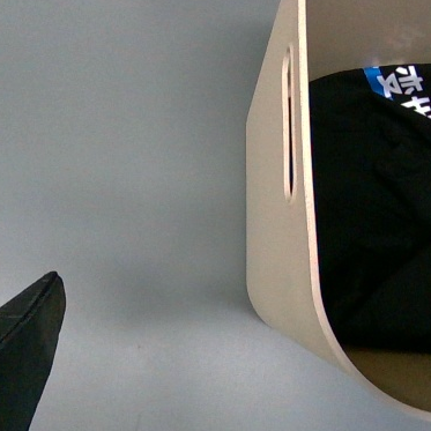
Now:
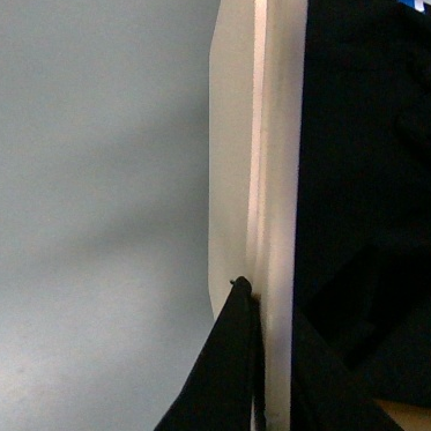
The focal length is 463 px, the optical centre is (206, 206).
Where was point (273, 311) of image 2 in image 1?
moved
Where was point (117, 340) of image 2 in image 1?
[164, 331]
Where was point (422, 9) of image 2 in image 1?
[389, 95]
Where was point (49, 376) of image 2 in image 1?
[111, 358]
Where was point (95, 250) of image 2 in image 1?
[148, 262]
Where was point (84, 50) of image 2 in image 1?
[143, 115]
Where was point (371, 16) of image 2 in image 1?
[352, 99]
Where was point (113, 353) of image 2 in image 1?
[161, 341]
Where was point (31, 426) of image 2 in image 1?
[97, 397]
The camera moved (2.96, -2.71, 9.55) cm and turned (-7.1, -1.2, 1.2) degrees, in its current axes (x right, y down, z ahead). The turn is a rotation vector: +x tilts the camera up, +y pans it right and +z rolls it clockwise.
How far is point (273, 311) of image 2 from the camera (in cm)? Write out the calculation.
Match in image 1: it moved, so can't triangulate
Estimated depth ≈ 7.4 cm
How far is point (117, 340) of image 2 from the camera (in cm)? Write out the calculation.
Match in image 1: (164, 331)
Lens distortion: small
Without the rotation = (164, 331) rotated by (7.1, 1.2, -1.2) degrees = (177, 272)
Parallax in y = 272 - 340 = -68 px
Pixels from centre = 272 - 206 = 66 px
Depth = (focal length * move down - pixels from centre * move ahead) / parallax = (463 * (-2.71) - 66 * 9.55) / (-68) = (-1254.73 - 630.3) / (-68) = -1885.03 / (-68) = 27.7 cm
